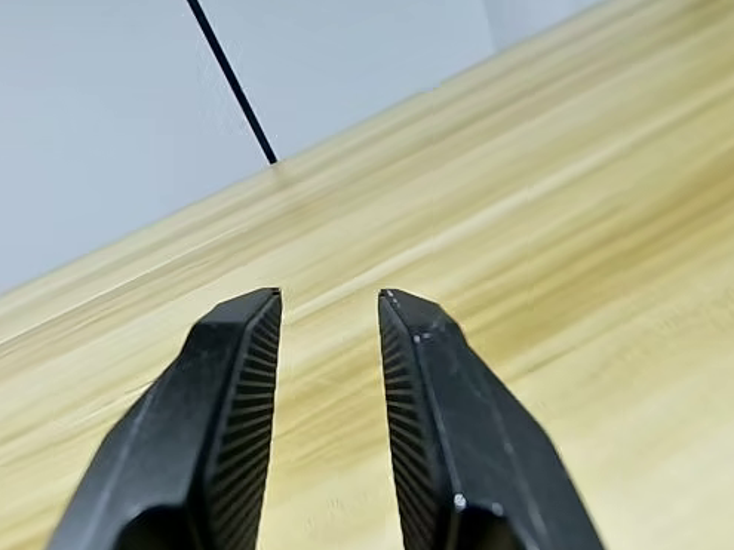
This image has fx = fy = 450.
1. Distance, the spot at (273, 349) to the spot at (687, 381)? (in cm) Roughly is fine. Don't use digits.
Sixteen centimetres.
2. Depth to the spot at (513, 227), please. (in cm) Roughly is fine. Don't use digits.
Thirty centimetres.
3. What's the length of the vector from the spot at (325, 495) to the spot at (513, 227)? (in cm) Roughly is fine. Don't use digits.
Twenty-one centimetres.
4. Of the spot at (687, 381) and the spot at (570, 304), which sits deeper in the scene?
The spot at (570, 304).
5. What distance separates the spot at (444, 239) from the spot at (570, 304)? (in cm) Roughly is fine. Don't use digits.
Twelve centimetres.
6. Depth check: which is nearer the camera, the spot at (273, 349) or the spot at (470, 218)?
The spot at (273, 349).
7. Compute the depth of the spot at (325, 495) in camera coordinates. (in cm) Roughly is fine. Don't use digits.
Eighteen centimetres.
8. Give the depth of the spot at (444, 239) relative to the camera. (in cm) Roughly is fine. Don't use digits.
Thirty-three centimetres.
